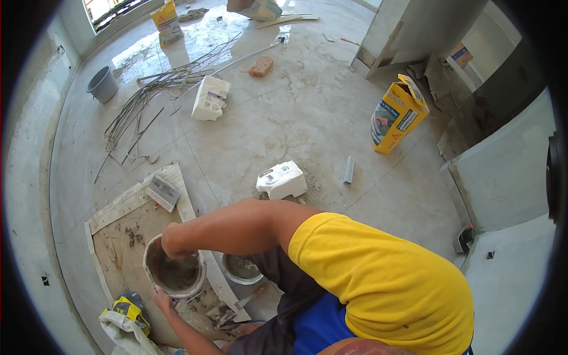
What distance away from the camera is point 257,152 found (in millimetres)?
888

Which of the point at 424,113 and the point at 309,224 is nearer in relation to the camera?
the point at 309,224

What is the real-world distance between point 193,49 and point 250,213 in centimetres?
157.0

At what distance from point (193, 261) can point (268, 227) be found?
1.572 ft

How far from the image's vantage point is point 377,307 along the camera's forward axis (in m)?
0.112

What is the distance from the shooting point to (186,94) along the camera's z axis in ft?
3.037

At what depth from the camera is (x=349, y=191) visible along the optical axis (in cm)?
87.7

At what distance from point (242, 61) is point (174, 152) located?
0.804m

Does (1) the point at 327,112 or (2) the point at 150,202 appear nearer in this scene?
(2) the point at 150,202

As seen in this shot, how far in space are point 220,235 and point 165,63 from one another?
155.3 cm

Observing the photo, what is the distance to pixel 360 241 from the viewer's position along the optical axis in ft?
0.586

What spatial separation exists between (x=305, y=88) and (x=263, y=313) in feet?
4.205

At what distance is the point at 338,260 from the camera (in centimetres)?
17.5

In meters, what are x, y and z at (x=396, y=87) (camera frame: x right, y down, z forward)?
(0.506, -0.409, 0.634)

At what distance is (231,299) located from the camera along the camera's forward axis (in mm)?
615

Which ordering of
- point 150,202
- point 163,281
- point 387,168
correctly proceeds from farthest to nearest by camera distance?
point 387,168, point 150,202, point 163,281

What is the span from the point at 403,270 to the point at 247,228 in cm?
21.2

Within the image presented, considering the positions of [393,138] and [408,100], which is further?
[393,138]

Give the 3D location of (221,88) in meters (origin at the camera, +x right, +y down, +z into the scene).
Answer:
(-0.350, -0.500, 0.883)

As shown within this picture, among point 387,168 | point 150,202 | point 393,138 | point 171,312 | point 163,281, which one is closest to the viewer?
point 171,312

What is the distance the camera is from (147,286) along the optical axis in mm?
571

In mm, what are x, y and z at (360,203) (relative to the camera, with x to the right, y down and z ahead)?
(385, 130, 859)

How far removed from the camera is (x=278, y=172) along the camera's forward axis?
0.805 m
